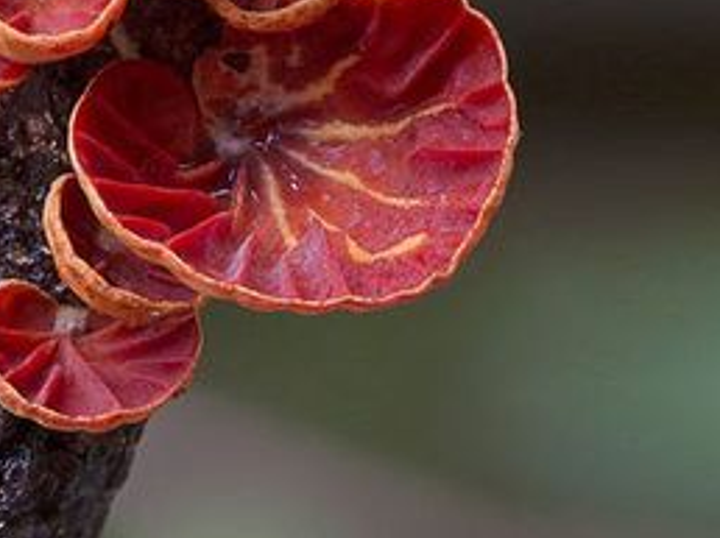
Depth of the bracket fungus at (76, 358) from the viewer? Tell me briefly. -> Estimated at 147 millimeters.
From this vantage point, how far off is the red mushroom at (311, 151)? Tell me briefly. -> Approximately 145 millimeters.
How long is the red mushroom at (311, 151), as best you can tell? Answer in a sentence. -> I'd say 21 millimeters.
